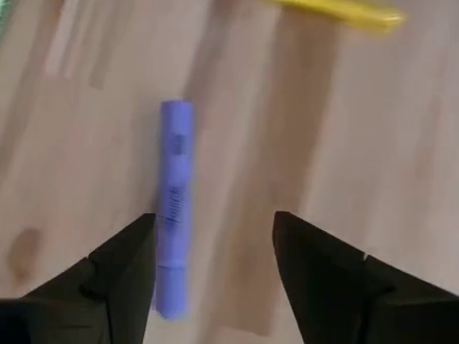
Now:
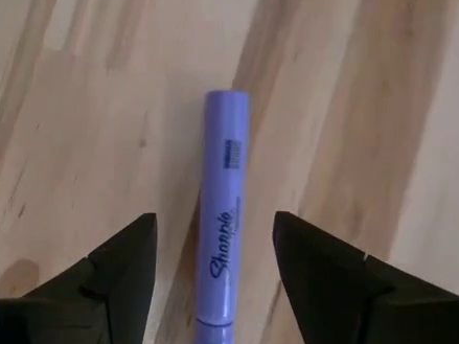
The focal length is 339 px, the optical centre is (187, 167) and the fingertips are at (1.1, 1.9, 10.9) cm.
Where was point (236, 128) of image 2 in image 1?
[183, 129]
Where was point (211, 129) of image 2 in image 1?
[165, 130]
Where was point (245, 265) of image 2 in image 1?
[194, 226]
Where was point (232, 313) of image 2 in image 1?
[185, 260]
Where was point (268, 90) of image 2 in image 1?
[208, 100]
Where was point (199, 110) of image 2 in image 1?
[158, 116]
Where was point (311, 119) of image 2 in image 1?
[239, 122]
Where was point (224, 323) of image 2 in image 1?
[179, 267]
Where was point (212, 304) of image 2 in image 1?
[169, 253]
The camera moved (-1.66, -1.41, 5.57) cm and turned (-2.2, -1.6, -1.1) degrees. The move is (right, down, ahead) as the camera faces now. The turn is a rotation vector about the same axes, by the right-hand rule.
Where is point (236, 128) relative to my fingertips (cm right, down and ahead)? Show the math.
Match in image 1: (183, 129)
Lens distortion: small
Corrected for the turn = (183, 129) rotated by (2.2, 1.6, 1.1) degrees = (193, 116)
Disparity in x = 193 − 236 = -43 px
Pixels from centre = 193 − 187 = 6 px
Depth = (focal length × move right − pixels from centre × move ahead) / disparity = (339 × (-1.66) − 6 × 5.57) / (-43) = (-562.74 − 33.42) / (-43) = -596.16 / (-43) = 13.9 cm
Right of the camera = (x − centre x) × depth / focal length = (236 − 187) × 13.9 / 339 = 2.0 cm
Down from the camera = (y − centre y) × depth / focal length = (128 − 167) × 13.9 / 339 = -1.6 cm
From the fingertips = (right, down, depth) − fingertips = (2.0, -1.6, 13.9) − (1.1, 1.9, 10.9) = (0.9, -3.5, 3.0) cm
Between the fingers? no
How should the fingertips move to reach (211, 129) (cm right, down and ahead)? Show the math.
Match in image 1: (165, 130)
Lens distortion: small
Corrected for the turn = (165, 130) rotated by (2.2, 1.6, 1.1) degrees = (175, 117)
Disparity in x = 175 − 211 = -36 px
Pixels from centre = 175 − 187 = -12 px
Depth = (focal length × move right − pixels from centre × move ahead) / disparity = (339 × (-1.66) − (-12) × 5.57) / (-36) = (-562.74 − (-66.84)) / (-36) = -495.9 / (-36) = 13.8 cm
Right of the camera = (x − centre x) × depth / focal length = (211 − 187) × 13.8 / 339 = 1.0 cm
Down from the camera = (y − centre y) × depth / focal length = (129 − 167) × 13.8 / 339 = -1.5 cm
From the fingertips = (right, down, depth) − fingertips = (1.0, -1.5, 13.8) − (1.1, 1.9, 10.9) = (-0.1, -3.4, 2.9) cm
Between the fingers? no
